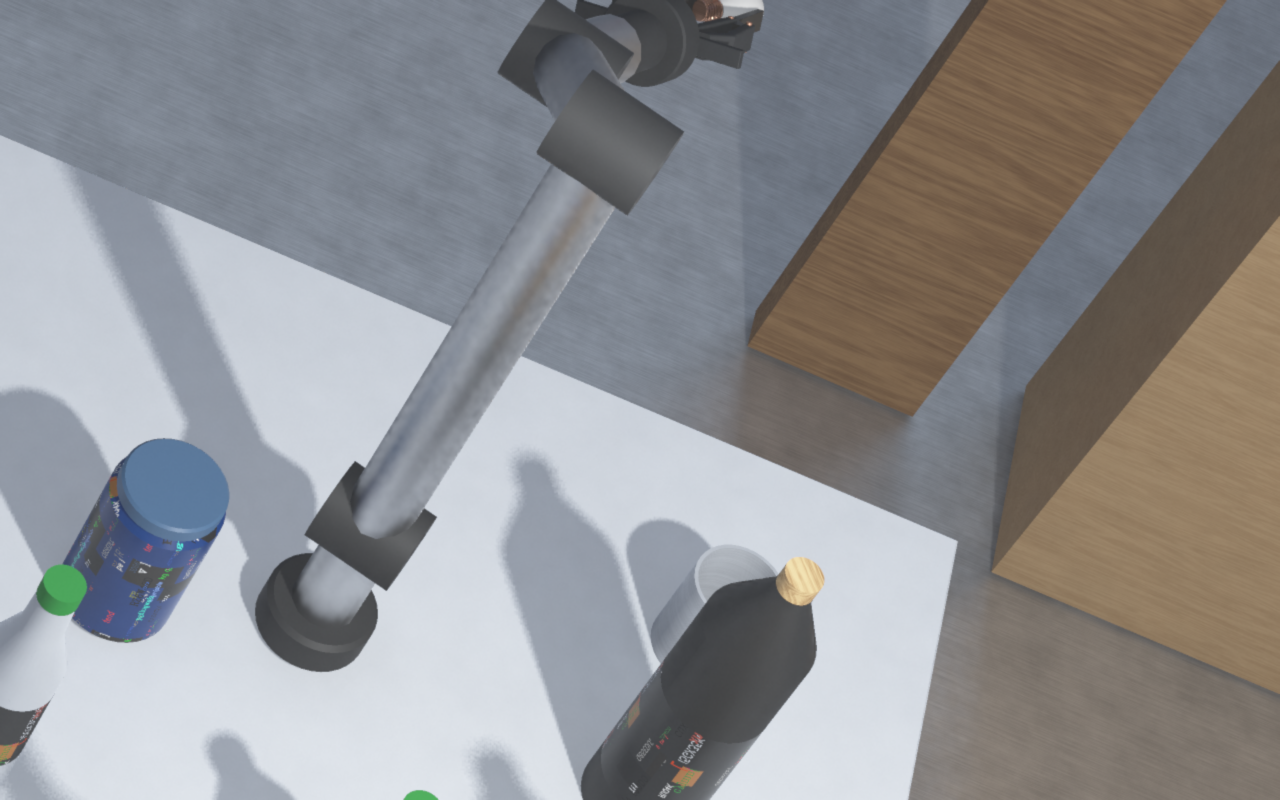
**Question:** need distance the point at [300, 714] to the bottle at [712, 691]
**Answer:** about 32 cm

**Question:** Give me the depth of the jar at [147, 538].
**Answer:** about 350 cm

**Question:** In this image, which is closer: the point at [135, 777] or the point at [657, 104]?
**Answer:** the point at [135, 777]

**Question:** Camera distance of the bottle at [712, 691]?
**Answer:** about 352 cm

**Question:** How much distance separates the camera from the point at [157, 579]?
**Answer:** about 353 cm

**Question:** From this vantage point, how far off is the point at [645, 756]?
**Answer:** about 360 cm

